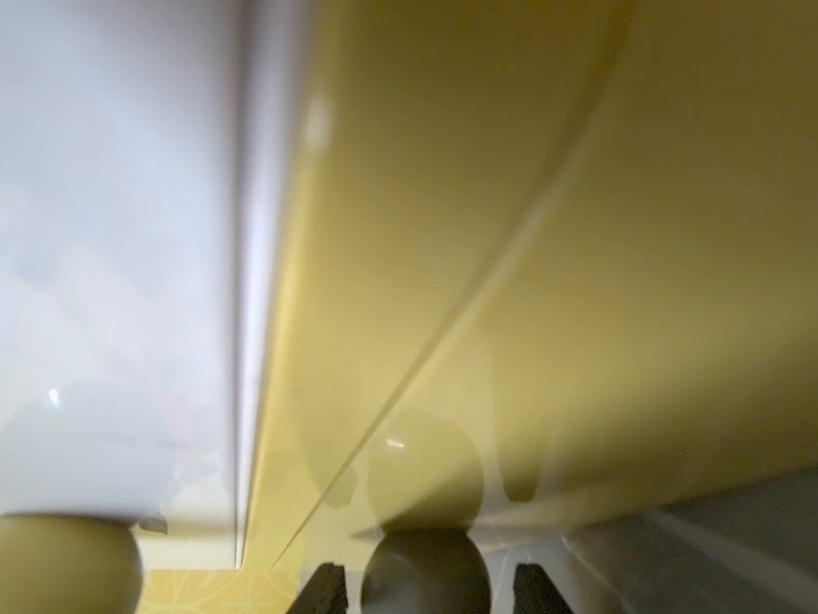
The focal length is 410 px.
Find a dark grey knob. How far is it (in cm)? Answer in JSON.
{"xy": [426, 600], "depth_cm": 8.3}
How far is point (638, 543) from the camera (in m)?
0.080
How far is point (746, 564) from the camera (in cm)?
6.2
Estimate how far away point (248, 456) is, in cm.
6.4
